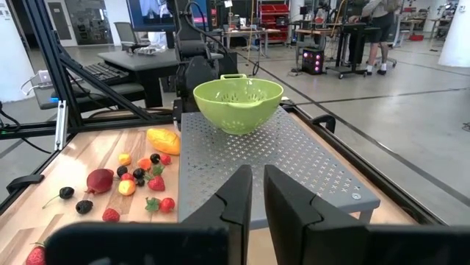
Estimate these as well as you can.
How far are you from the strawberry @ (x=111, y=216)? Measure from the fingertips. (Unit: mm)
402 millimetres
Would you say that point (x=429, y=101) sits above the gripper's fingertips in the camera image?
yes
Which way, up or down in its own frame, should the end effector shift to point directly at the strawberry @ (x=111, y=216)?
down
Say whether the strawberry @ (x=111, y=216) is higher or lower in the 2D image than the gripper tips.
lower
